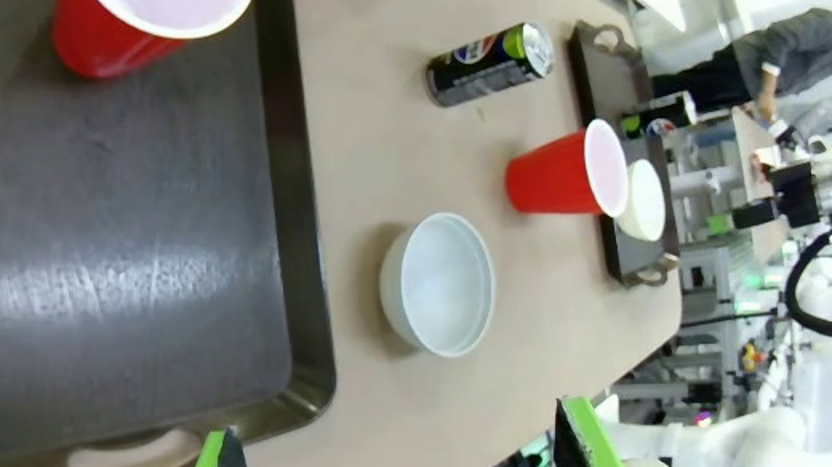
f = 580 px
(1) Give me the range from the camera to the white bowl at (x=437, y=283). Use centimetres. No need to be exact. Format: JSON
Solution: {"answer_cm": 49}
(2) Ignore everything else; how wide is the dark can at (x=516, y=56) (centimetres)? No need to be exact. Format: JSON
Solution: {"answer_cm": 5}
(3) distance camera the tray at (x=92, y=256)
Use centimetres. No need to be exact. Format: JSON
Solution: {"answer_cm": 30}
